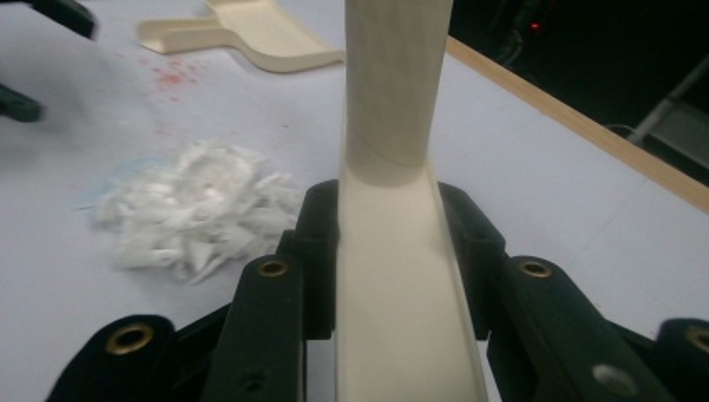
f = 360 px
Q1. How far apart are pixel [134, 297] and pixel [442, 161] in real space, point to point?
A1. 24.5 centimeters

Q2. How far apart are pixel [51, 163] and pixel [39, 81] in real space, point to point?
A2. 10.5 centimeters

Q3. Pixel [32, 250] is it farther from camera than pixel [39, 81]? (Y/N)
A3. N

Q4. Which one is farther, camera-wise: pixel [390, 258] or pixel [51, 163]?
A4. pixel [51, 163]

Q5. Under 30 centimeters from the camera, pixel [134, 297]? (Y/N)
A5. Y

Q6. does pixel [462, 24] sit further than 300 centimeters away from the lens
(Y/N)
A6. N

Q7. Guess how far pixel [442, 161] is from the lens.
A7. 31.7 centimeters

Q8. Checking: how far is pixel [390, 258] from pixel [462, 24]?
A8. 172.3 centimeters

